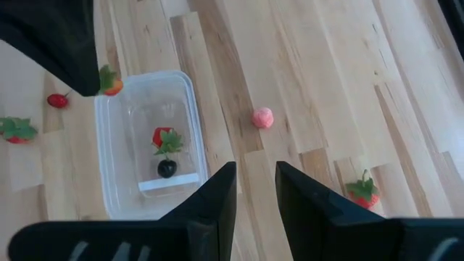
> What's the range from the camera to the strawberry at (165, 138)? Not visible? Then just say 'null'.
Estimated at 30.0 centimetres.
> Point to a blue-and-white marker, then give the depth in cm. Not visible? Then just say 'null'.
null
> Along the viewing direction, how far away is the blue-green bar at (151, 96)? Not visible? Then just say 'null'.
null
